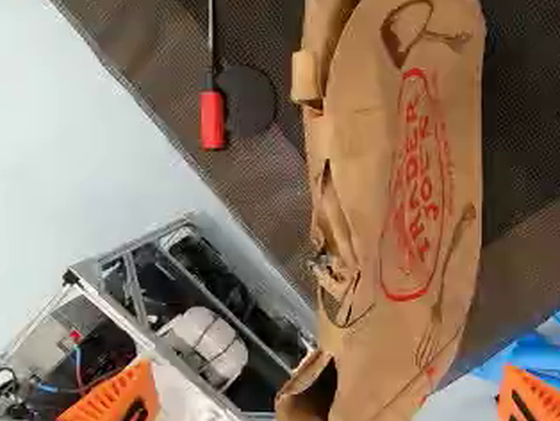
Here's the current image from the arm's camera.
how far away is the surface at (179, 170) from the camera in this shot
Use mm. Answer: around 1273 mm
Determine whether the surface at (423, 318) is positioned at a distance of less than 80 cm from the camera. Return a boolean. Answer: true
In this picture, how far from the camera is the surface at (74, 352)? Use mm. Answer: around 850 mm
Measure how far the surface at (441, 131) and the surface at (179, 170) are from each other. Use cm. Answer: around 96.4 cm
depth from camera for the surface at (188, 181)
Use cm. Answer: around 127.3 cm
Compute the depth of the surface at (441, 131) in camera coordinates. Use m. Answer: around 0.412 m
